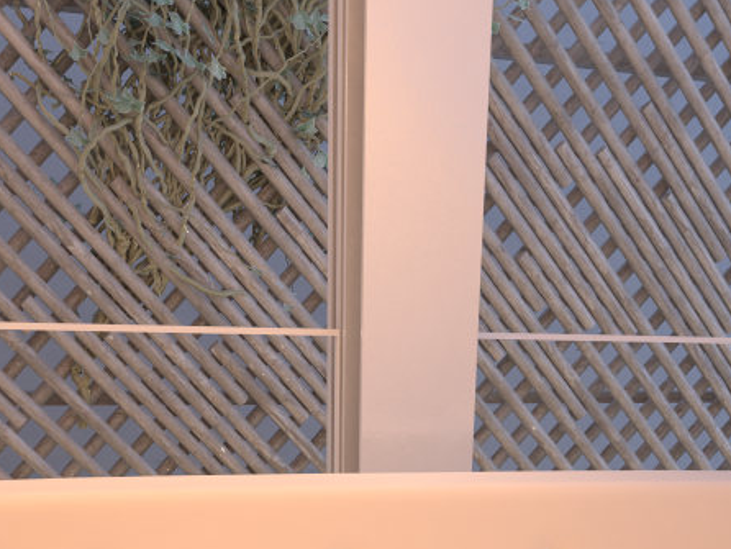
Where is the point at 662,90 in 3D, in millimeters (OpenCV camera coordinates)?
(730, -411, 3767)

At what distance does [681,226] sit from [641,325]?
0.83 feet

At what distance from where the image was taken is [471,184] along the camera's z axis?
1.79 m

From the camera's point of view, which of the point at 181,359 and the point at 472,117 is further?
the point at 181,359

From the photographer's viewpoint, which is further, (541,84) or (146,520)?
(541,84)

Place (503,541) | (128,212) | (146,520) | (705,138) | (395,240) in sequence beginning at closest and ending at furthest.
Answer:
(146,520) < (503,541) < (395,240) < (128,212) < (705,138)

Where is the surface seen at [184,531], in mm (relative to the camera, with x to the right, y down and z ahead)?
(-172, 225, 1298)

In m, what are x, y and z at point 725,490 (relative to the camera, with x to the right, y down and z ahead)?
(0.38, 0.21, 1.48)

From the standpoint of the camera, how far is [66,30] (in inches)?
126

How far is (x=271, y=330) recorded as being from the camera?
71.4 inches

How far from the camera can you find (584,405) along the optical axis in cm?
371

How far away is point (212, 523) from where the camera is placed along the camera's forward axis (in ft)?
4.29

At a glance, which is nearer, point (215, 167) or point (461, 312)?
point (461, 312)

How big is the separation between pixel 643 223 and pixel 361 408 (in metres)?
2.15

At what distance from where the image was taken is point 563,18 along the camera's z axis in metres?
3.72

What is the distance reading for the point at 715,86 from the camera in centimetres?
384

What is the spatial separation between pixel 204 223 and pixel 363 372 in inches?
63.2

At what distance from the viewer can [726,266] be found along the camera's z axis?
207 inches

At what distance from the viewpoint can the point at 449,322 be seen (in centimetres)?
178

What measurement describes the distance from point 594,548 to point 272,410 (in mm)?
1998

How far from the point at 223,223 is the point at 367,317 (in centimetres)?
161

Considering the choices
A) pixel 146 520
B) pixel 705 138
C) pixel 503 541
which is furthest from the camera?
pixel 705 138

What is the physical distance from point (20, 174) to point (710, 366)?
5.97 ft
